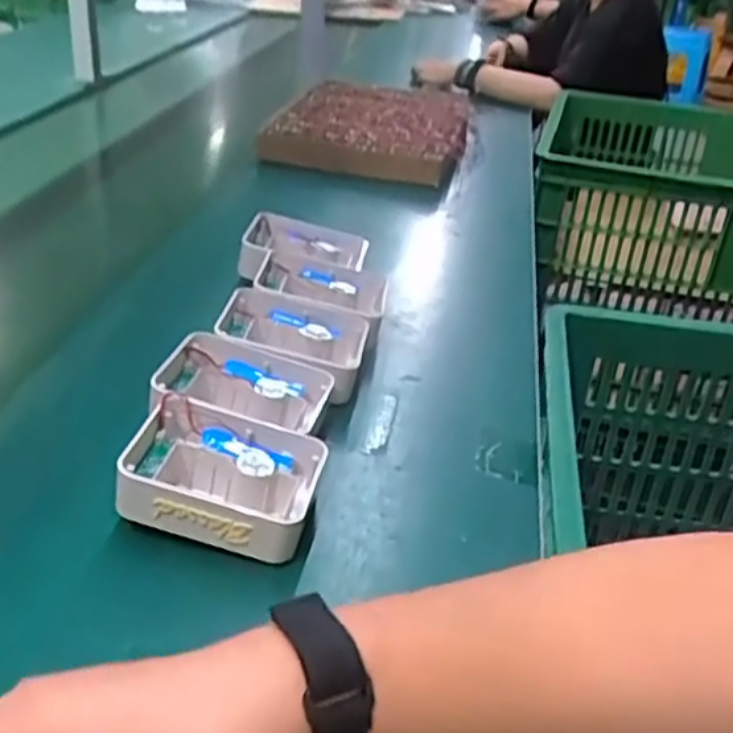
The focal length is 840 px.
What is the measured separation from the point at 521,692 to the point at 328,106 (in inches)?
49.16

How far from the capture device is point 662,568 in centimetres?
38.2

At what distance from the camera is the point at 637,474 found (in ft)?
2.727

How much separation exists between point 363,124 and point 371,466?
2.754 ft

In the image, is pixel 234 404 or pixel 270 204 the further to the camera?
pixel 270 204

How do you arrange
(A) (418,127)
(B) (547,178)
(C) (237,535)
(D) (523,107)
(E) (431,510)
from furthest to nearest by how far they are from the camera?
(D) (523,107)
(A) (418,127)
(B) (547,178)
(E) (431,510)
(C) (237,535)

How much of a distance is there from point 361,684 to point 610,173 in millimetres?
992

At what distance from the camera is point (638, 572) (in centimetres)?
38.1

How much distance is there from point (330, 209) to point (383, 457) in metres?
0.677

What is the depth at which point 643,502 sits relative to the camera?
0.849m

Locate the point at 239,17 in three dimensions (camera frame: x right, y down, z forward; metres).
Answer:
(-0.389, -1.063, 2.637)

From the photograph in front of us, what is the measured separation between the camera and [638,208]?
120.6 centimetres

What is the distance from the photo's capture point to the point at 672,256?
1.203 metres

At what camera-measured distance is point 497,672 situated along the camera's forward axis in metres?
0.338

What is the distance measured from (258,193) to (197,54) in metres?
1.546

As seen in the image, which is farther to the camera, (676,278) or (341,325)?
(676,278)

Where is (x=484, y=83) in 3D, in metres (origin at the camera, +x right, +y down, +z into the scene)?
(0.220, -0.529, 1.626)

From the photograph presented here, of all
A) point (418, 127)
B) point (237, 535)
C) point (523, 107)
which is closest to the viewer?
point (237, 535)

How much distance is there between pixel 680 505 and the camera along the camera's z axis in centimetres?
84.6

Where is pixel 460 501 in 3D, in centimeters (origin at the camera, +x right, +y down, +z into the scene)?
(7.1, 10.2, 63.3)

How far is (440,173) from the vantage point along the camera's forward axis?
4.158 feet

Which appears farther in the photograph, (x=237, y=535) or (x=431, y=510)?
(x=431, y=510)

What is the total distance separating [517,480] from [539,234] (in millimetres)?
684
